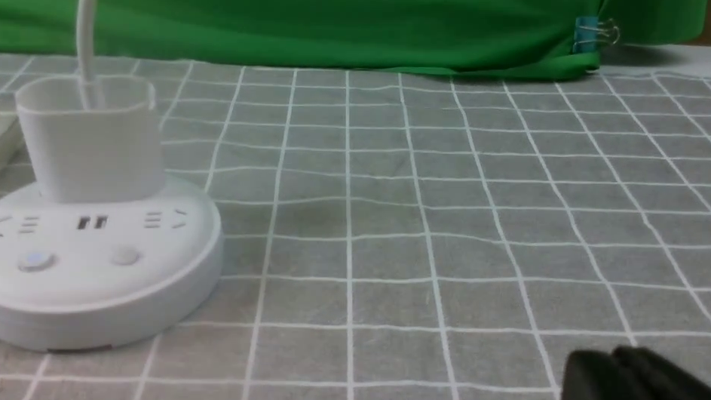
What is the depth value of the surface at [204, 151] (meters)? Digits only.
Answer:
0.516
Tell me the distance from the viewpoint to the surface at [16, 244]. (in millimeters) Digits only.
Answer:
355
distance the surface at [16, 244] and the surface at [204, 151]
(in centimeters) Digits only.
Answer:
18.2
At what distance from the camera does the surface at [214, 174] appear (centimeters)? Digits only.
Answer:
48.8
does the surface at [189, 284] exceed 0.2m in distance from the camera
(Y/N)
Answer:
Y.
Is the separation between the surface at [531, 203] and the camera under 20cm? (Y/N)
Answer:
N.
